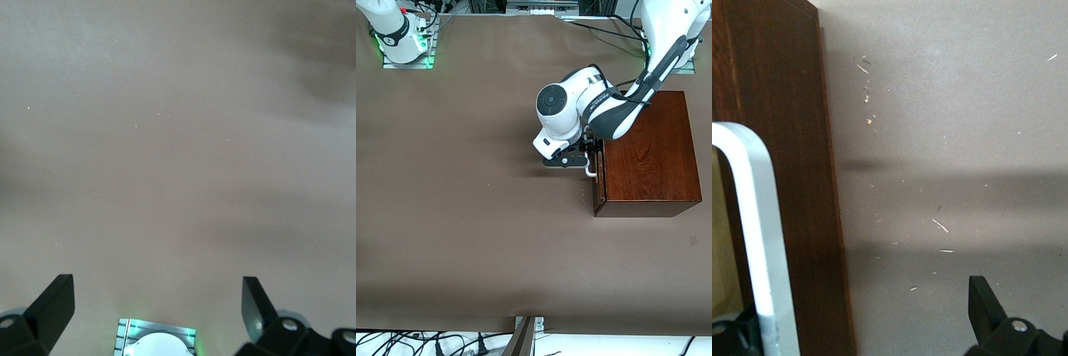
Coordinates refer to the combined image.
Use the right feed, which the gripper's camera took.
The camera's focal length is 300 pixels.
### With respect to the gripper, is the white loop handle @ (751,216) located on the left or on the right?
left

